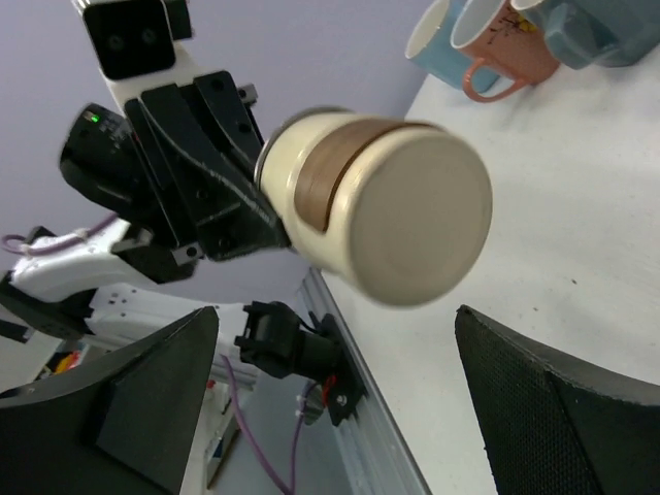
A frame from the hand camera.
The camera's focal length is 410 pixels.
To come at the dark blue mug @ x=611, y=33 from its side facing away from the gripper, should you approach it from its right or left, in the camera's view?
right
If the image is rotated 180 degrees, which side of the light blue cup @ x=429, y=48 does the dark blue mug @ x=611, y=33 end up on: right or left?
left
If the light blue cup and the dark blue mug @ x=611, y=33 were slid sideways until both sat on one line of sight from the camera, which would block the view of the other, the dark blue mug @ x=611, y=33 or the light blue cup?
the dark blue mug
